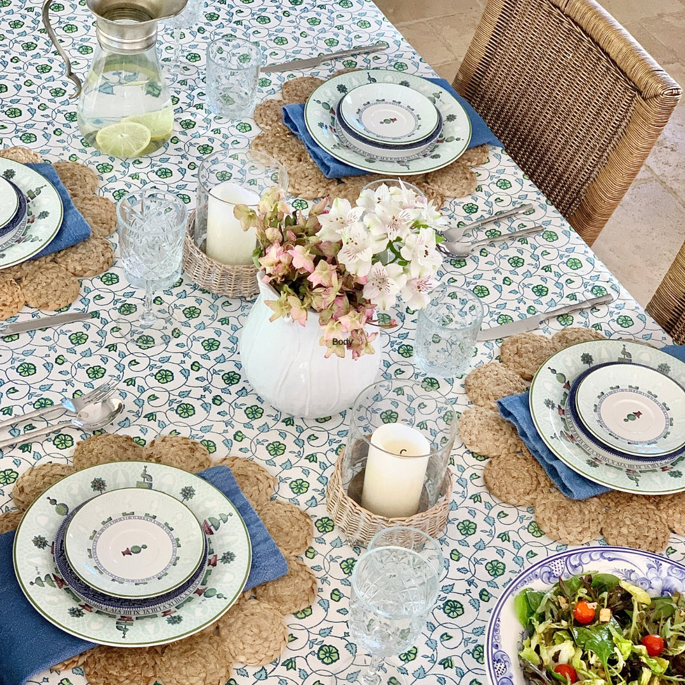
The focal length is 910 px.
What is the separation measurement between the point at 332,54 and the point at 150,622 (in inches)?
49.3

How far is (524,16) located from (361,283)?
3.61ft

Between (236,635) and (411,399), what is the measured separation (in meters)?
0.36

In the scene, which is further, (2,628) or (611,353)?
(611,353)

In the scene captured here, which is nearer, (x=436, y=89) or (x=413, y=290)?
(x=413, y=290)

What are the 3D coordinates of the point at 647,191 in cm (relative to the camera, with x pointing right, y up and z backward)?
(115, 57, -341)

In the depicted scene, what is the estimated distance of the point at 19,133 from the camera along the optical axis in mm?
1590

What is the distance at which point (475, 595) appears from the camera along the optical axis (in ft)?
3.62

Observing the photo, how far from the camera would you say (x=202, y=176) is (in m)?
1.38

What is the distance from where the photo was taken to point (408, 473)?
108 centimetres

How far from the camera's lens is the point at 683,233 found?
3260 millimetres

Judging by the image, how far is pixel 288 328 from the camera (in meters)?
1.17

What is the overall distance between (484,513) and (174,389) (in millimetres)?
461

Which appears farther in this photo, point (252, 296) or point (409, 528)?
point (252, 296)

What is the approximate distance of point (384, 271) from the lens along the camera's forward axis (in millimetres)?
1052

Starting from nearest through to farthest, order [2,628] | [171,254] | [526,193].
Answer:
[2,628], [171,254], [526,193]

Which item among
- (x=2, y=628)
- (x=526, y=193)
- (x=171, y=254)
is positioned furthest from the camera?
(x=526, y=193)

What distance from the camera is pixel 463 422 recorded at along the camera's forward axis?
1.29 meters

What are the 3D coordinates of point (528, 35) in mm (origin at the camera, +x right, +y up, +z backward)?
(390, 644, -1900)

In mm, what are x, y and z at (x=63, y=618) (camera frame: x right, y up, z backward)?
(-297, -294, -967)

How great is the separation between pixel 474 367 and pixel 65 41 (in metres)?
1.06

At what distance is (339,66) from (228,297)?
0.66 metres

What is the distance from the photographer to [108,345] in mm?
1314
